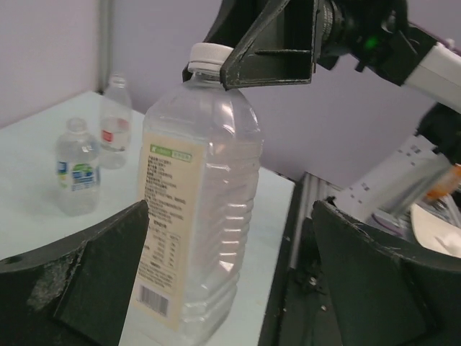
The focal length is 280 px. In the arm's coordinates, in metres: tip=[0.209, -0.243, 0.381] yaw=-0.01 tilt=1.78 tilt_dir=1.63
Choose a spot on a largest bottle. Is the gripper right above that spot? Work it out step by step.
Largest bottle: pixel (202, 138)
Spot straight below the gripper: (197, 290)
Gap right in the image ≈ -0.020 m
Gap up in the image ≈ 0.046 m
Image right, in the arm's axes = (cos(yaw), sin(yaw)) = (cos(-0.01), sin(-0.01)) = (1.000, -0.010)
Image up, in the arm's axes = (-sin(yaw), cos(yaw)) = (0.010, 1.000)
Move = gap right * image right + gap up * image up = -0.020 * (1.000, -0.010) + 0.046 * (0.010, 1.000) = (-0.020, 0.046) m
Goal = tip + move = (0.209, -0.243) + (-0.020, 0.046) = (0.189, -0.197) m
Distance to move = sqrt((-0.020)^2 + 0.046^2) = 0.050 m
Lined up (within 0.02 m)? 0.050 >= 0.02, so no
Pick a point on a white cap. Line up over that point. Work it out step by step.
White cap: pixel (209, 57)
Spot straight below the gripper: (197, 290)
Gap right in the image ≈ -0.028 m (as if seen from straight overhead; perspective puts the point's pixel right of the landing spot)
Gap up in the image ≈ 0.097 m
Image right, in the arm's axes = (cos(yaw), sin(yaw)) = (cos(-0.01), sin(-0.01)) = (1.000, -0.010)
Image up, in the arm's axes = (-sin(yaw), cos(yaw)) = (0.010, 1.000)
Move = gap right * image right + gap up * image up = -0.028 * (1.000, -0.010) + 0.097 * (0.010, 1.000) = (-0.027, 0.097) m
Goal = tip + move = (0.209, -0.243) + (-0.027, 0.097) = (0.182, -0.146) m
Distance to move = sqrt((-0.027)^2 + 0.097^2) = 0.101 m
Lined up to begin with (within 0.02 m)? 0.101 >= 0.02, so no
